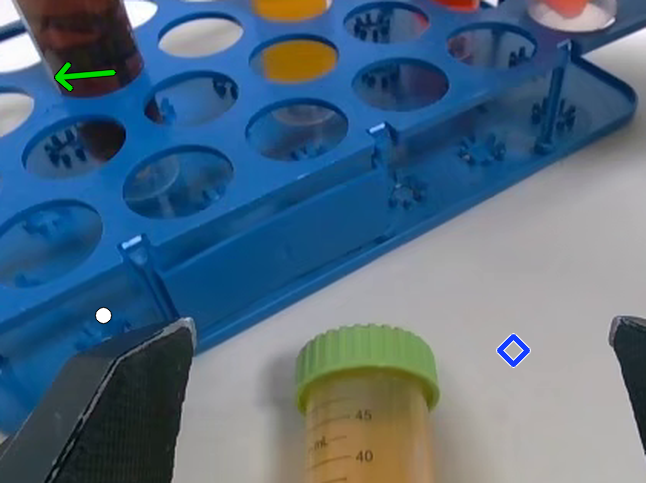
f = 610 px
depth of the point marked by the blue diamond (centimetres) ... 17
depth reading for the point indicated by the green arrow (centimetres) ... 19
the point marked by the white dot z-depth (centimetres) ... 18
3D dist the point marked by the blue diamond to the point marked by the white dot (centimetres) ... 12
